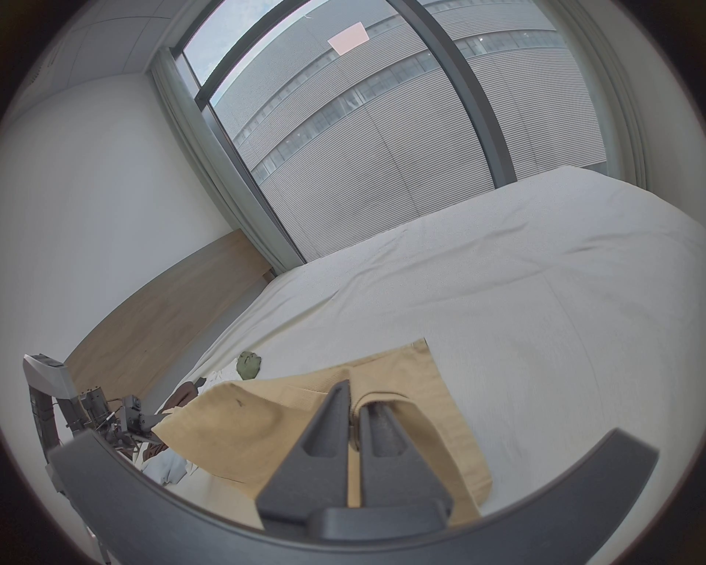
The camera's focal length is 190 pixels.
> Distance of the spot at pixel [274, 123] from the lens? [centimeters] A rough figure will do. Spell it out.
ninety-three centimetres
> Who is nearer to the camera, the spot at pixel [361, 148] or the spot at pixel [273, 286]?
the spot at pixel [361, 148]
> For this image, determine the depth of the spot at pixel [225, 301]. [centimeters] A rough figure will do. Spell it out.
one hundred two centimetres
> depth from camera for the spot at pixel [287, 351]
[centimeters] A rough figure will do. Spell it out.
forty-eight centimetres
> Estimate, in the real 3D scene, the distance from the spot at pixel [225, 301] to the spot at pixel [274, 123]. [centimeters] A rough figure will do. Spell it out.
one hundred fifteen centimetres
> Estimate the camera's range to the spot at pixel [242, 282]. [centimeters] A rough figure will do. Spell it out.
one hundred sixteen centimetres
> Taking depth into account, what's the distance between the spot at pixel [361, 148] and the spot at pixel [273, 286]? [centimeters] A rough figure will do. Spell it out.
ninety-eight centimetres
